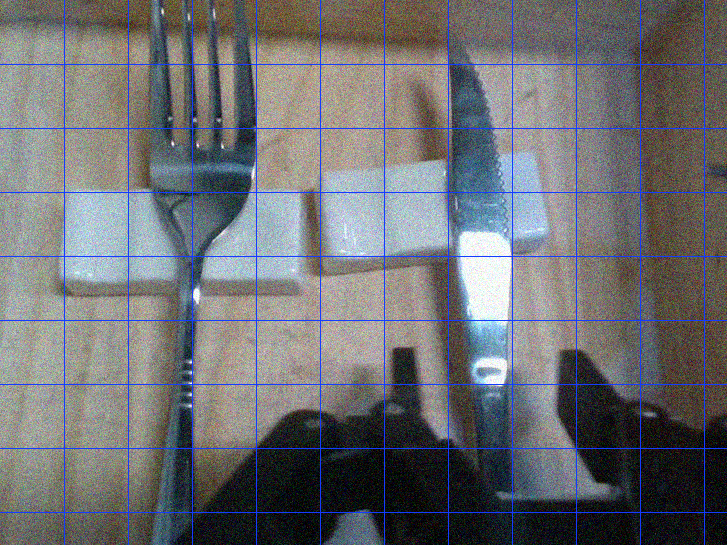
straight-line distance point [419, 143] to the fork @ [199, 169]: 8.1 cm
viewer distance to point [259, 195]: 22.4 cm
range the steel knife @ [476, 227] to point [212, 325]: 9.3 cm
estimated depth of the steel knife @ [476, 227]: 22.6 cm
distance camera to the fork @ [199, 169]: 21.9 cm
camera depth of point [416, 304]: 23.5 cm
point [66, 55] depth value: 25.1 cm
